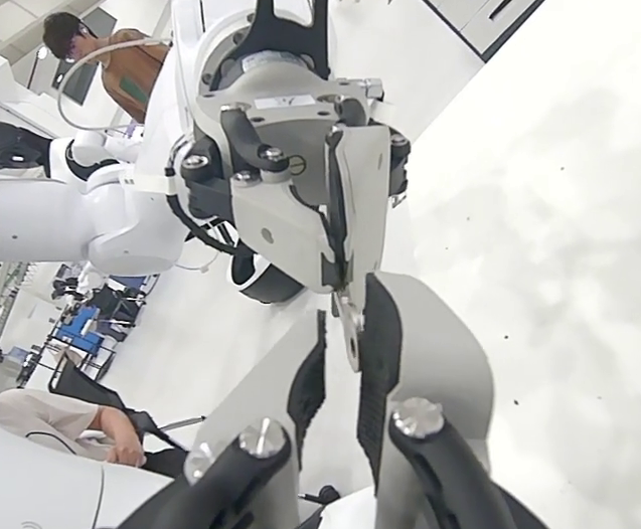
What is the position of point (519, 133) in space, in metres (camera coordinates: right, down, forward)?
(0.175, -0.113, 0.424)

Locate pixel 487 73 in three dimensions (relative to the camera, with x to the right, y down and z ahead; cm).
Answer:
(18.3, -20.5, 53.3)

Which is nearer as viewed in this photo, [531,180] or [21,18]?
[531,180]

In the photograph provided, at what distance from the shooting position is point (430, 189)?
0.52 metres

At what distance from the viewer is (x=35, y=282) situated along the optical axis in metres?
4.74

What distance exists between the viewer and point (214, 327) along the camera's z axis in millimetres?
3262

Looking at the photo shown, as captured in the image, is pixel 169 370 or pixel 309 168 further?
pixel 169 370

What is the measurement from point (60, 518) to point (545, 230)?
1.326 ft

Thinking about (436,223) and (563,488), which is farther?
(436,223)

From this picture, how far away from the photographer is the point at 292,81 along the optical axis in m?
0.21

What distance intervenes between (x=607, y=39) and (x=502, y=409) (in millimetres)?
301

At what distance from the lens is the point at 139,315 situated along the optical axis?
511.4 centimetres

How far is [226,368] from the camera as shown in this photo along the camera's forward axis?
280.2 cm

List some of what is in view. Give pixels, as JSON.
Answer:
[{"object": "key", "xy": [350, 325]}]

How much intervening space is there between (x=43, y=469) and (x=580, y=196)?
440mm

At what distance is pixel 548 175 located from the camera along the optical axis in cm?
36.4

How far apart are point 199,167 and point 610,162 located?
0.27 metres

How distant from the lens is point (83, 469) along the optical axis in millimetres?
375
